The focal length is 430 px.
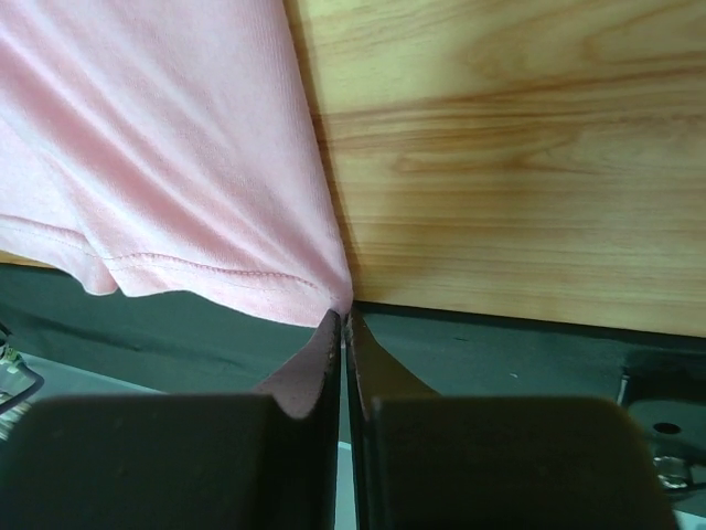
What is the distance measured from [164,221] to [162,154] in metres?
0.03

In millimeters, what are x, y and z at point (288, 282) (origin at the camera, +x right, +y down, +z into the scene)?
(-20, 7, 147)

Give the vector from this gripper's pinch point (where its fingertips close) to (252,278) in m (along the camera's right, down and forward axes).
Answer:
(-0.033, -0.015, 0.005)

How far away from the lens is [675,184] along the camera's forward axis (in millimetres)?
82

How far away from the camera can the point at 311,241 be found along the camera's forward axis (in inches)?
5.11

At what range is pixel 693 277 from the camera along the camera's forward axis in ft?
0.31

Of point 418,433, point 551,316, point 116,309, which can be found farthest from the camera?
point 116,309

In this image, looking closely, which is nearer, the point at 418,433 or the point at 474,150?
the point at 418,433

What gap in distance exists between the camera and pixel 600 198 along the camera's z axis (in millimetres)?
90

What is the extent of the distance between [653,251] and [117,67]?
13.9cm

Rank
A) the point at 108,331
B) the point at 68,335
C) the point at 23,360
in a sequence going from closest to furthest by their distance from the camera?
the point at 108,331, the point at 68,335, the point at 23,360

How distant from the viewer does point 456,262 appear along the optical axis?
119mm

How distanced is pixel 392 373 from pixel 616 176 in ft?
0.20

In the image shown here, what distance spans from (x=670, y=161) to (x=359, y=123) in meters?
0.06

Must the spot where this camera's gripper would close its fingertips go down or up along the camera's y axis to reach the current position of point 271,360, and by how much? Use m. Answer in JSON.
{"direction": "down", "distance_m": 0.027}

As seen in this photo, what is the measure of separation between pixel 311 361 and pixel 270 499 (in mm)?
64

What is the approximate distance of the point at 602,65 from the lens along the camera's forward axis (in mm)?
73

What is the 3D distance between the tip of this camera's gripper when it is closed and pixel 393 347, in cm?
2.2

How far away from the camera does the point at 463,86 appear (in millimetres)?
84

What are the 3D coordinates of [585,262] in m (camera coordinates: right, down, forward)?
(0.057, 0.000, 0.102)

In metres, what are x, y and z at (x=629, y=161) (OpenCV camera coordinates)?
(0.055, -0.020, 0.082)

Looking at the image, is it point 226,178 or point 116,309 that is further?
point 116,309

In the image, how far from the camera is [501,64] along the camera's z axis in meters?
0.08

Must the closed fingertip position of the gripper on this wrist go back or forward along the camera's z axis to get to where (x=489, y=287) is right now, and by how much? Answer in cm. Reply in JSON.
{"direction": "back", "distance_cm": 2.9}

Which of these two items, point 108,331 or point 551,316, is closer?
point 551,316

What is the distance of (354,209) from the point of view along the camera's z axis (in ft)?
0.39

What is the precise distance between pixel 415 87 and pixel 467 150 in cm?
1.8
